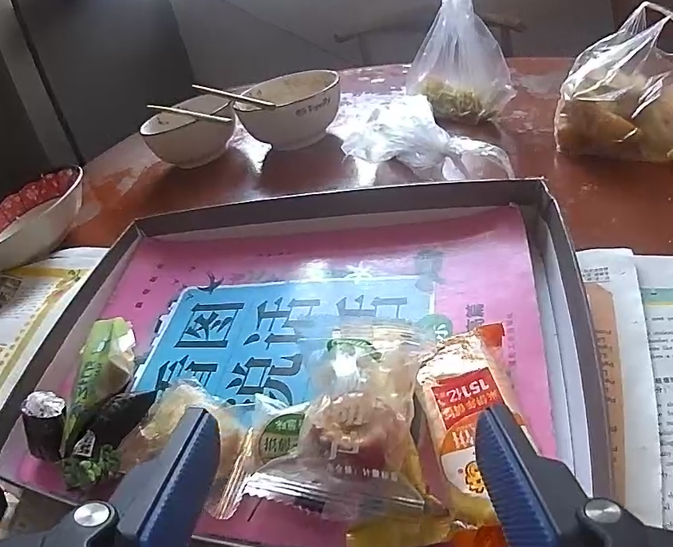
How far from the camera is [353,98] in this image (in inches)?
23.34

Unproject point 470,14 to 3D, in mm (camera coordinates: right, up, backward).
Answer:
(128, 252, -416)

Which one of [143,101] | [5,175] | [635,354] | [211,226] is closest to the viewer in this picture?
[635,354]

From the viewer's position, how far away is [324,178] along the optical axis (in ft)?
1.434

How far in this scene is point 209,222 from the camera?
1.169 feet

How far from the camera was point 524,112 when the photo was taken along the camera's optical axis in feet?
1.529

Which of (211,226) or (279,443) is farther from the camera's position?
(211,226)

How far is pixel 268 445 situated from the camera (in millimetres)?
186

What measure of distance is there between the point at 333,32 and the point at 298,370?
1.203 metres

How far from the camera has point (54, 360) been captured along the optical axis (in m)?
0.276

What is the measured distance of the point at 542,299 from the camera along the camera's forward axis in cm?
24.2

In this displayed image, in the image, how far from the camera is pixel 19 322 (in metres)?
0.360

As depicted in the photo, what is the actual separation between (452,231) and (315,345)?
0.114 meters

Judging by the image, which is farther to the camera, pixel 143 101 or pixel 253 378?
pixel 143 101

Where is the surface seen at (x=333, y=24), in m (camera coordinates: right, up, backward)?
(-0.012, 0.675, -1.209)

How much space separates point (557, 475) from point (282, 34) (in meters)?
1.378

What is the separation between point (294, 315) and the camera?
28.2cm

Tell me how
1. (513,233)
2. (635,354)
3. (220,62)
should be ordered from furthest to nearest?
(220,62), (513,233), (635,354)

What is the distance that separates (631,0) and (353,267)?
1.018m

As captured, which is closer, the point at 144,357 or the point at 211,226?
the point at 144,357

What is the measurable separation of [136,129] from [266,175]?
0.809 meters

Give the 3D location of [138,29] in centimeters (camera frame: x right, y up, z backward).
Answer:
(-51.1, 62.9, -107.6)

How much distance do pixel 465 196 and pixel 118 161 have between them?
20.53 inches
